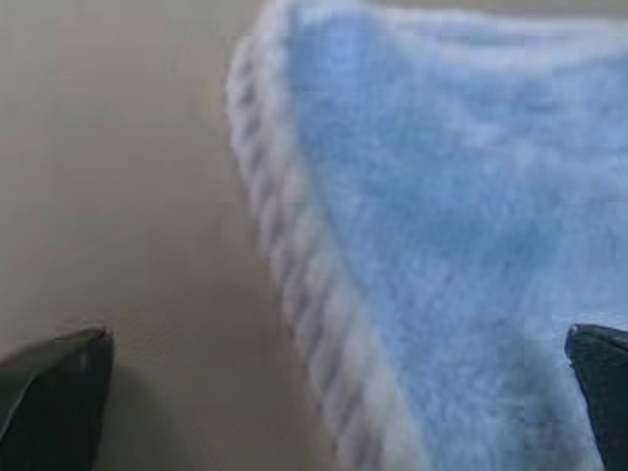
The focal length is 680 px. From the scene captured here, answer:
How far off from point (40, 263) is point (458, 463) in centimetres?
7.0

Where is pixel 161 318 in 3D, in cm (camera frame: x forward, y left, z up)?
(10.5, 2.4, -1.3)

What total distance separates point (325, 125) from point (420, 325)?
0.04m

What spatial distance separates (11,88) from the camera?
11.3cm

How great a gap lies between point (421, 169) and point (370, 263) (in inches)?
0.94

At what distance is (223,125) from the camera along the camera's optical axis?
12.6 cm

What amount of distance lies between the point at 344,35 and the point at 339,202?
3.5 centimetres

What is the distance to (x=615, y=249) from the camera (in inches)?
5.82

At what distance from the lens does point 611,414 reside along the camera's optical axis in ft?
0.30

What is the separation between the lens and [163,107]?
0.12 m

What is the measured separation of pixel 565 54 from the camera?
171 millimetres

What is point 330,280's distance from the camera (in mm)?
110

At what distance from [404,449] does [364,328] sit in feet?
0.06

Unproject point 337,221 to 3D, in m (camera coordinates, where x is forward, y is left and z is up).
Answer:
(0.114, -0.004, 0.002)

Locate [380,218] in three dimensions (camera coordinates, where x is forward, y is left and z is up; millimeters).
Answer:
(116, -11, 3)

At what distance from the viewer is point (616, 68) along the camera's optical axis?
179mm

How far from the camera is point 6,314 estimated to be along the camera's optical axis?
9.6 cm

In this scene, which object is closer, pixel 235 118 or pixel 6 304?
pixel 6 304
